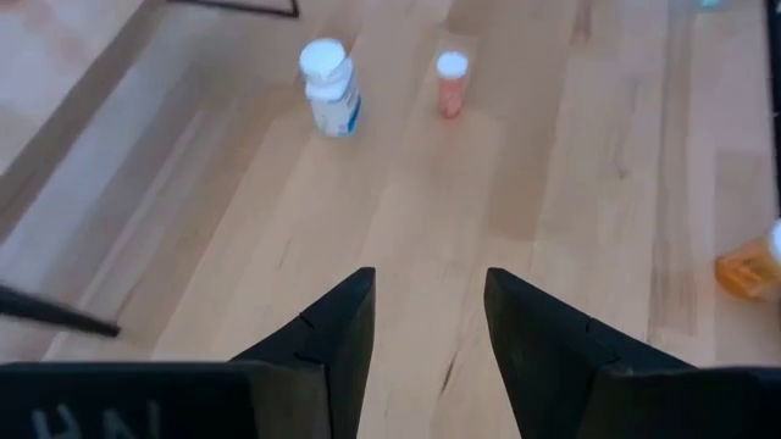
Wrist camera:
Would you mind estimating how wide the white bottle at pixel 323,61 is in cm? 4.6
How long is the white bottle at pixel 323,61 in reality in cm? 9.1
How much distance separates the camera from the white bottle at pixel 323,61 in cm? 33.4
